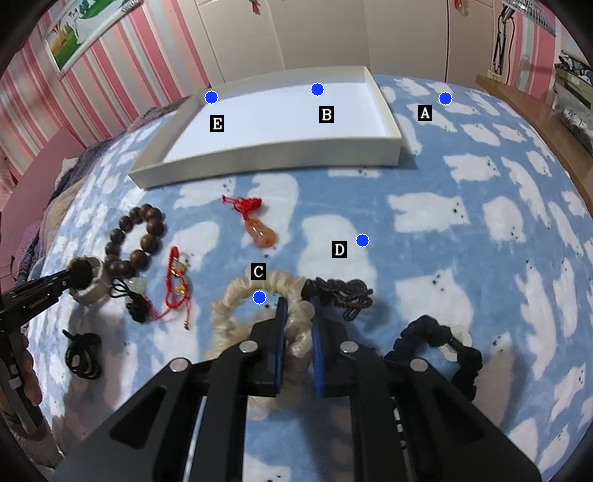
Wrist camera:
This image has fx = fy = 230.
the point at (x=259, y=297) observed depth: 6 inches.
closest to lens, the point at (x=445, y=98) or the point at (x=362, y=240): The point at (x=362, y=240).
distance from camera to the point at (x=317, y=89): 12 inches.
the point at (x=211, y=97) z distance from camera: 14 inches.
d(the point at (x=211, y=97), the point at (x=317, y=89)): 8 inches.
